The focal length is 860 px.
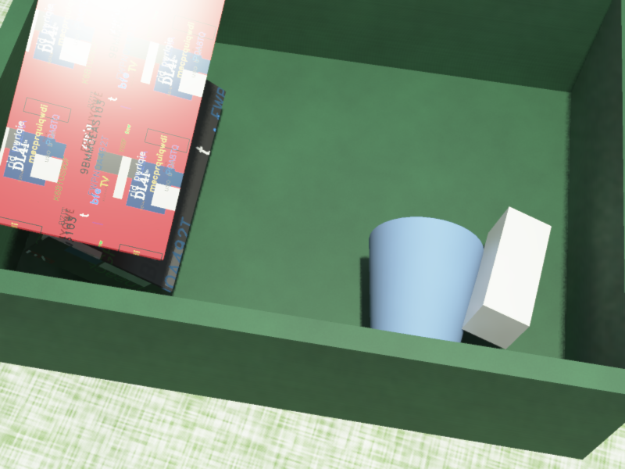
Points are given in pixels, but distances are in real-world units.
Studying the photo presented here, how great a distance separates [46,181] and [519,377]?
0.27m

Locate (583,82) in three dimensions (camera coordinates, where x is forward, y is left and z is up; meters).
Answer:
(0.636, -0.200, 0.112)

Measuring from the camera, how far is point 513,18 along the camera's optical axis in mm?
614

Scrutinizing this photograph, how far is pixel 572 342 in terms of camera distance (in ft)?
1.81

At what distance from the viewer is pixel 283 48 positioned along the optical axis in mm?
682

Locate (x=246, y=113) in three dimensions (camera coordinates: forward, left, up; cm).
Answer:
(65.6, 5.0, 9.2)

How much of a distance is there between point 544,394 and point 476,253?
115 mm

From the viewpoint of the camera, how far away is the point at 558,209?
0.62 m

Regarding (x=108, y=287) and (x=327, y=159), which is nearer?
(x=108, y=287)

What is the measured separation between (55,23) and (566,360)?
325mm

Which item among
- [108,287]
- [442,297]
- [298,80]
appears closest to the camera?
[108,287]

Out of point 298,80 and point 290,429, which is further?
point 298,80

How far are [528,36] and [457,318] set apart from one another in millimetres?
234

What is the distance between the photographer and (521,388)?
0.45 m

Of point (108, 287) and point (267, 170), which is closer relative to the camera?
point (108, 287)

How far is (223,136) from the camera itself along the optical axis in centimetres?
64.6

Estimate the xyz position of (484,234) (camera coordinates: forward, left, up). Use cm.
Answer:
(60.9, -12.2, 0.0)

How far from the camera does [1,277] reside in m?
0.46

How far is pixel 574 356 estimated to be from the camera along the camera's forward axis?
541mm

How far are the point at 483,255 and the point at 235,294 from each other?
0.17 m

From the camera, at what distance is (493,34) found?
0.63 meters

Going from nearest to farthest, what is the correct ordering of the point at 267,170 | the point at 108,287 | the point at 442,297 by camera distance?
the point at 108,287, the point at 442,297, the point at 267,170

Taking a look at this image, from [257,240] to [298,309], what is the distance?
60 millimetres
